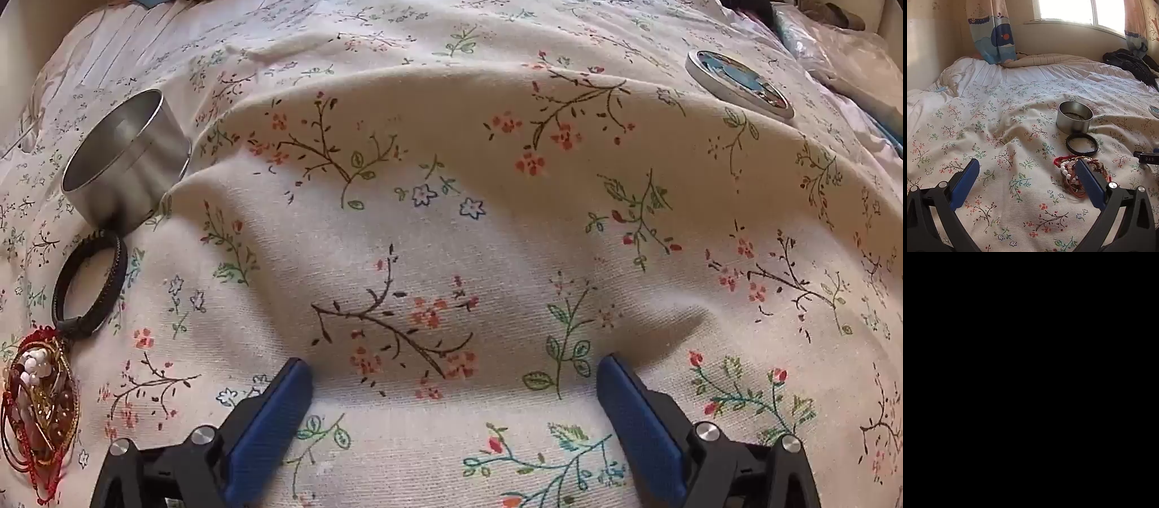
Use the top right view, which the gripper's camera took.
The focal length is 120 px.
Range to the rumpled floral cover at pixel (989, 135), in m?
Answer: 0.318
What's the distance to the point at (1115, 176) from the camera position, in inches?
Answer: 7.0
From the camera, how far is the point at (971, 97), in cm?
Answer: 50.3
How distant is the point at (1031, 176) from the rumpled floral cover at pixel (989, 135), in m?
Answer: 0.186
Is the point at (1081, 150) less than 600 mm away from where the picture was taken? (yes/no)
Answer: yes
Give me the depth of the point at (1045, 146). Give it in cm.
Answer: 25.1
